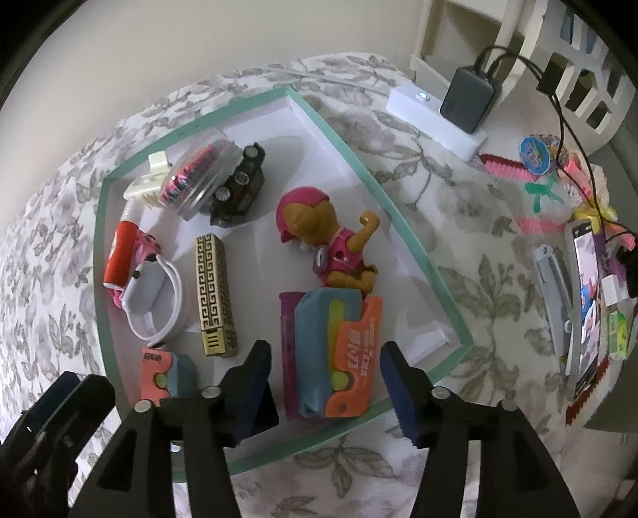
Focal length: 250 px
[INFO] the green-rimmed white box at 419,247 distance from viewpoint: 0.147 m
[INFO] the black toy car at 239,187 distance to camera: 0.160 m
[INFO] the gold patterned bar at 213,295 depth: 0.143 m
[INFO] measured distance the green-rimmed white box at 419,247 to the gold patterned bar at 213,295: 0.133 m
